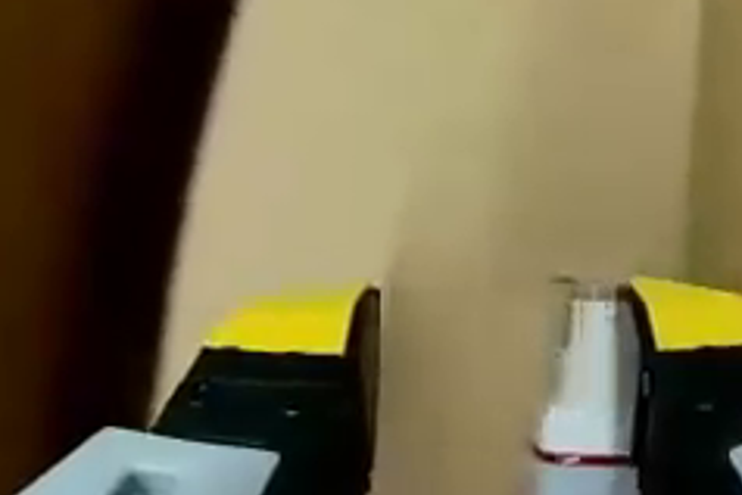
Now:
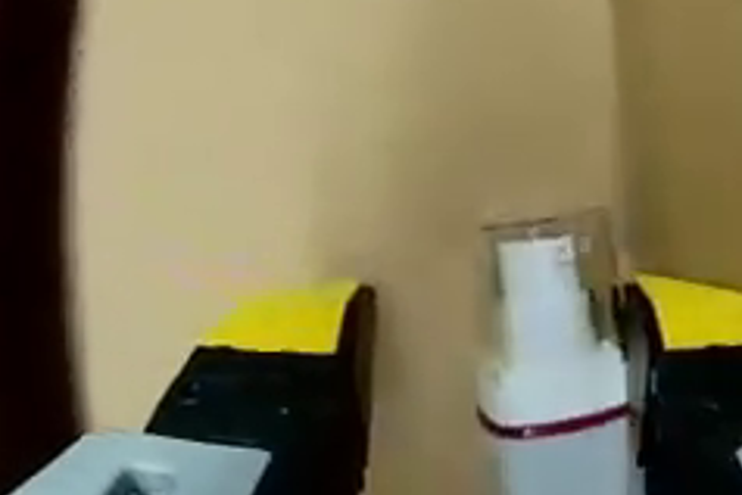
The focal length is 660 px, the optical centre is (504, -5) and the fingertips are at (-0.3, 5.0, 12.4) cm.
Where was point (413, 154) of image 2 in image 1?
[498, 208]
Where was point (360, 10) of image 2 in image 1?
[474, 77]
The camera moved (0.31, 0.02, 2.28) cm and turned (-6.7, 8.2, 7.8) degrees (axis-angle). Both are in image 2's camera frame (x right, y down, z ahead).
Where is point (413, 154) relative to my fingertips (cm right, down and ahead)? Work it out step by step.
Match in image 1: (498, 208)
Lens distortion: too large to triangulate
Estimated depth ~ 13.6 cm
Right of the camera = (x - centre x) * depth / focal length = (413 - 504) * 13.6 / 660 = -1.9 cm
Down from the camera = (y - centre y) * depth / focal length = (154 - (-5)) * 13.6 / 660 = 3.3 cm
Offset = (right, down, depth) - fingertips = (-1.9, 3.3, 13.6) - (-0.3, 5.0, 12.4) = (-1.6, -1.7, 1.2) cm
Between the fingers? maybe
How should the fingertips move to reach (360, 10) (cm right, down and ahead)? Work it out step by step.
Match in image 1: (474, 77)
Lens distortion: too large to triangulate
Estimated depth ~ 14.2 cm
Right of the camera = (x - centre x) * depth / focal length = (360 - 504) * 14.2 / 660 = -3.1 cm
Down from the camera = (y - centre y) * depth / focal length = (10 - (-5)) * 14.2 / 660 = 0.3 cm
Offset = (right, down, depth) - fingertips = (-3.1, 0.3, 14.2) - (-0.3, 5.0, 12.4) = (-2.8, -4.7, 1.8) cm
Between the fingers? no
